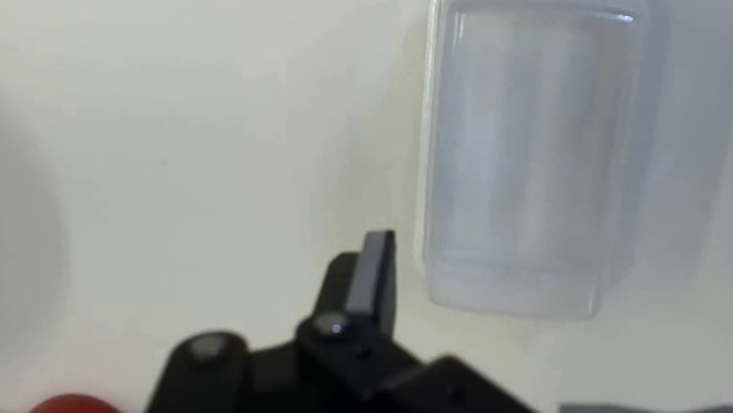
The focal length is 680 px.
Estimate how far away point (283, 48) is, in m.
0.351
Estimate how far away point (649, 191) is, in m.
0.355
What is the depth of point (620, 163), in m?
0.350
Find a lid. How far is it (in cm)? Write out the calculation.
Position in the image: (535, 39)
Endpoints: (422, 125), (629, 139)
Span in pixels = sqrt((629 - 422)**2 + (139 - 125)**2) = 207 px
True span ~ 10.6 cm
Depth = focal length * true span / span in pixels = 680 * 10.6 / 207 = 34.8 cm
